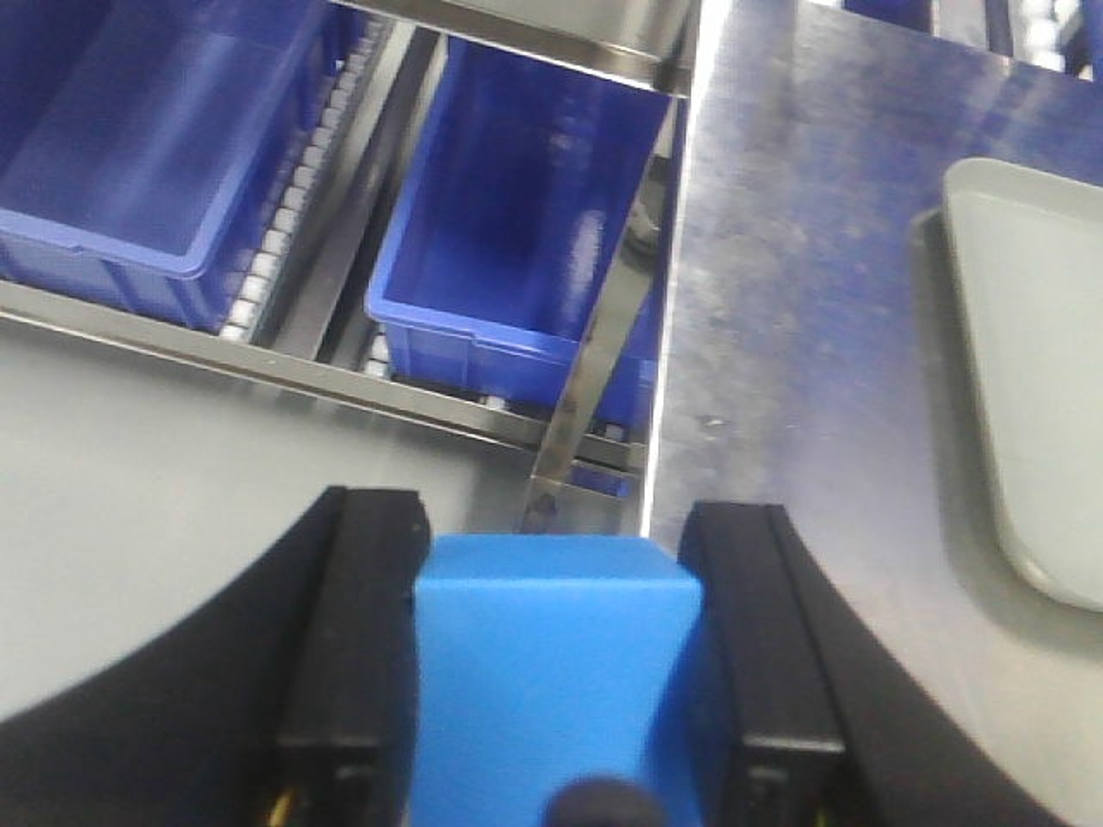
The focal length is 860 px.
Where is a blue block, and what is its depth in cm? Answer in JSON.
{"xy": [554, 688], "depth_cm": 9.9}
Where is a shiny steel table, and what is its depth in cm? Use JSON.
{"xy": [810, 343], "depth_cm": 36.7}
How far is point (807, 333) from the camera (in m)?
0.369
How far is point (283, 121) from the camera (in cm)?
93.9
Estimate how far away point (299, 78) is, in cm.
95.0
